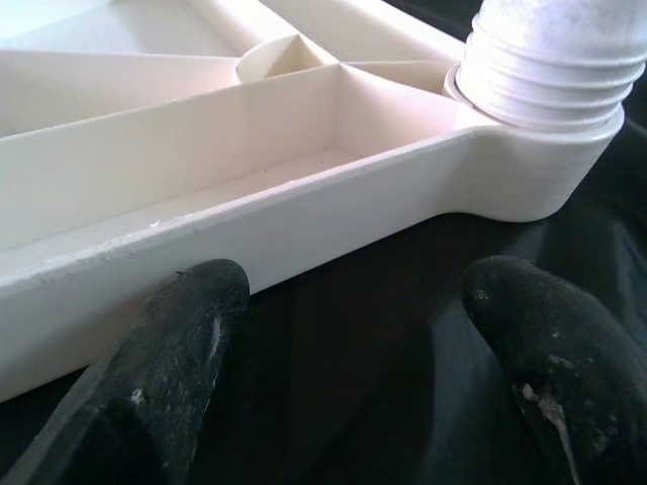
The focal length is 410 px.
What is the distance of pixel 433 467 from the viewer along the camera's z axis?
0.088 m

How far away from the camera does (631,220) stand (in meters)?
0.150

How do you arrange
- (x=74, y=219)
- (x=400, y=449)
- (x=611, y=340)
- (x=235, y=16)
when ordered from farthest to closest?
(x=235, y=16) > (x=74, y=219) > (x=400, y=449) > (x=611, y=340)

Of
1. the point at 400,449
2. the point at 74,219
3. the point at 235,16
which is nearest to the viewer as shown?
the point at 400,449

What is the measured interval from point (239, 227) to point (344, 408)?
49 millimetres

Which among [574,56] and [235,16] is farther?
[235,16]

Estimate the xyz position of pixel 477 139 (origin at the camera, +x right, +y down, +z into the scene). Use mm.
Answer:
(43, -28, 117)

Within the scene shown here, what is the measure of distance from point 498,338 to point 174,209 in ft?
0.357

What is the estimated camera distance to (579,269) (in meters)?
0.135

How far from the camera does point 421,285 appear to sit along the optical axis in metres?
0.127

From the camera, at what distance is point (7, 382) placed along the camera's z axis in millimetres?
85

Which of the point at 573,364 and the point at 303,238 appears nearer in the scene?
the point at 573,364

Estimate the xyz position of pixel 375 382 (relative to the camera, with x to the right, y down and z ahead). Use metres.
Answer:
(0.013, 0.036, 0.102)

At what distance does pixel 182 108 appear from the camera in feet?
0.427

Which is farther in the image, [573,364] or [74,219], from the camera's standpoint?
[74,219]

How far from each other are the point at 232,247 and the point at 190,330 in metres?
0.026

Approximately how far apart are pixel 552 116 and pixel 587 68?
0.047 feet

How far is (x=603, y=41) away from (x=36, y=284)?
136 millimetres

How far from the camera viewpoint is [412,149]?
104 mm

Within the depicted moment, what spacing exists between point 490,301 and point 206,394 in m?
0.058

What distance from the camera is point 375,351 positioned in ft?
0.356

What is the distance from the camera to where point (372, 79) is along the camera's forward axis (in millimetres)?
143

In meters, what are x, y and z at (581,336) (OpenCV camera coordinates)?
(0.040, 0.016, 0.064)
